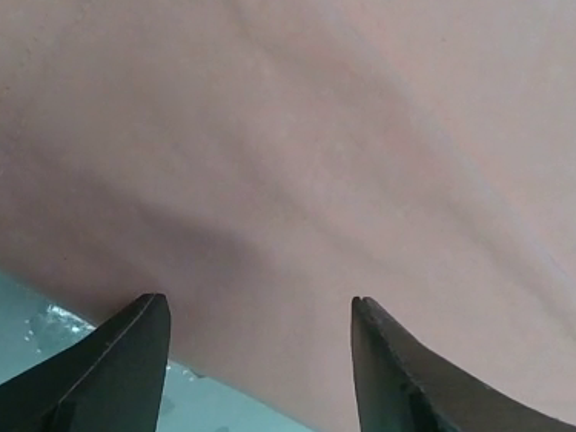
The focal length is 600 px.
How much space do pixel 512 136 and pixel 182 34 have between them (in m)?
0.13

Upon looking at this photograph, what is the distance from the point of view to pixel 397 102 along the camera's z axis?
0.624 ft

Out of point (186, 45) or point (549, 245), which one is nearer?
point (186, 45)

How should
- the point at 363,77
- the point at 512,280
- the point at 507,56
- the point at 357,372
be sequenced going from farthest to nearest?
1. the point at 512,280
2. the point at 507,56
3. the point at 363,77
4. the point at 357,372

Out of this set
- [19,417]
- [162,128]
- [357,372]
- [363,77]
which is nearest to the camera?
[19,417]

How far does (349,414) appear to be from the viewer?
0.22 metres

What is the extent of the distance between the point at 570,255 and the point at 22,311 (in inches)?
8.64

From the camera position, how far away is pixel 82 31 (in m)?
0.14

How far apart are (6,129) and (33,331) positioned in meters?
0.05

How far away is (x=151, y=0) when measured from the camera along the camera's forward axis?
0.478 feet

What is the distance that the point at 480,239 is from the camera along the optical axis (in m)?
0.23

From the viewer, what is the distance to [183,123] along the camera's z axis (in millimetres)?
159

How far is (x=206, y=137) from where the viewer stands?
163 millimetres

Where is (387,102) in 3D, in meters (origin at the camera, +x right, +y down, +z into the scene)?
(0.032, -0.036, 0.189)

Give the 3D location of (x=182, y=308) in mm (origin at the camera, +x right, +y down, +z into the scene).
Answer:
(-31, 27, 174)

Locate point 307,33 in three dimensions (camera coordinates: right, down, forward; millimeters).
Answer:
(6, -52, 168)

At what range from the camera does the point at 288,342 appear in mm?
197

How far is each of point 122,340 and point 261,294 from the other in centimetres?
8.1

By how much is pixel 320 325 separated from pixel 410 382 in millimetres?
112

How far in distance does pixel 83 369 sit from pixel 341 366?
13.1 centimetres

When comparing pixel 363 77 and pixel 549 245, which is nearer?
pixel 363 77

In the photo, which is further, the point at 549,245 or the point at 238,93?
the point at 549,245

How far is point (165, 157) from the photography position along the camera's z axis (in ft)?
0.52
